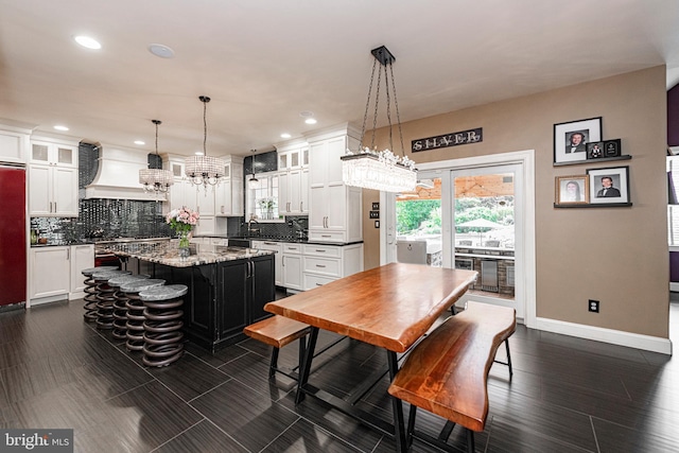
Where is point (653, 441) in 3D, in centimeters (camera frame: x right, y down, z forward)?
(189, 130, 168)

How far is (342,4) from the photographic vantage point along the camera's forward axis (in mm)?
1983

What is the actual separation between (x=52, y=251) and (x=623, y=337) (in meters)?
7.85

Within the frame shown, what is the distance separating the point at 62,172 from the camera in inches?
189

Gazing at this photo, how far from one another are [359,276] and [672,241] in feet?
19.7

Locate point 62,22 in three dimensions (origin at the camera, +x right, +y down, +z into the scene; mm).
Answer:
(-2121, -1557, 2131)

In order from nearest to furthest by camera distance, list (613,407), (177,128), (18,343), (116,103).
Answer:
(613,407) → (18,343) → (116,103) → (177,128)

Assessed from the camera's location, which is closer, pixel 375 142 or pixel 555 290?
pixel 555 290

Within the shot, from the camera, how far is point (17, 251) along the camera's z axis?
4.21 m

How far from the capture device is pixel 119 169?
549cm

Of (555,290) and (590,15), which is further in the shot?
(555,290)

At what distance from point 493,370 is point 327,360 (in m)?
1.50

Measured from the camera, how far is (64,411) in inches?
76.9

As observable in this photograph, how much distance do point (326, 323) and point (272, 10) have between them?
2.21m

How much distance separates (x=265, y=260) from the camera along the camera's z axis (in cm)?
341

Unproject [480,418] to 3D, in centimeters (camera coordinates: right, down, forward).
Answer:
(57, 78, 113)

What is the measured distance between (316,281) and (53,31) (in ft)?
13.0

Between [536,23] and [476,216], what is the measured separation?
7.48 feet

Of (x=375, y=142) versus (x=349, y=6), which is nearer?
(x=349, y=6)

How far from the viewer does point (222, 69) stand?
9.27 ft

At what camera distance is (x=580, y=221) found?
3.14 m

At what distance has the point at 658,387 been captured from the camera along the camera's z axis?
7.18ft

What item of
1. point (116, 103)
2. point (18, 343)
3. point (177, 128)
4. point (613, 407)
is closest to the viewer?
point (613, 407)
